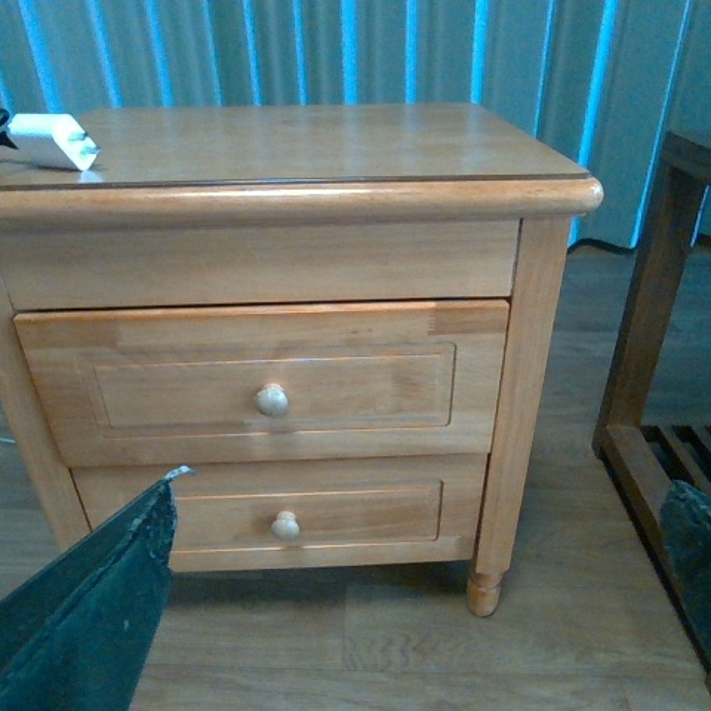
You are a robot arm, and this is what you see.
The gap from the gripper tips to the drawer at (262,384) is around 38.3 cm.
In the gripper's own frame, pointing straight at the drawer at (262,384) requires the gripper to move down.
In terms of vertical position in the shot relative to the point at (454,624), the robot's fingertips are further up.
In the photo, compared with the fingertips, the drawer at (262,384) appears higher.
